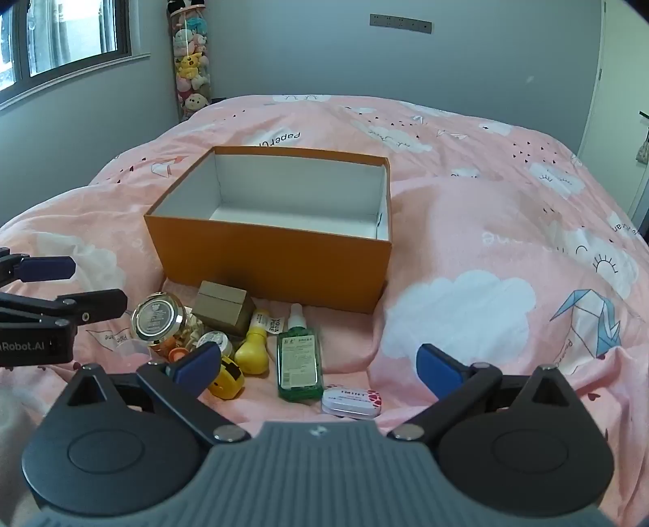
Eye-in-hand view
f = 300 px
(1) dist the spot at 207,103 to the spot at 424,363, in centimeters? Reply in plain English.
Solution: The distance of the spot at 207,103 from the spot at 424,363 is about 236.8 cm.
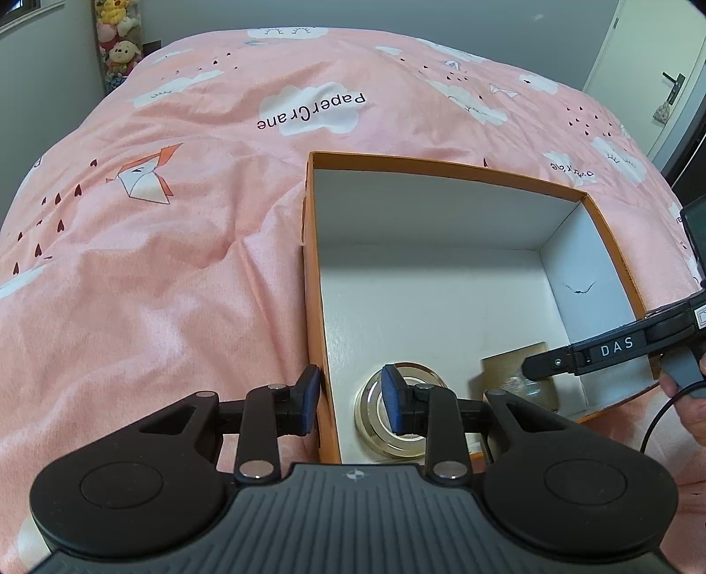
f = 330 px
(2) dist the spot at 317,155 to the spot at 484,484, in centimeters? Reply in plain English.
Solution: The distance of the spot at 317,155 from the spot at 484,484 is about 22.6 cm.
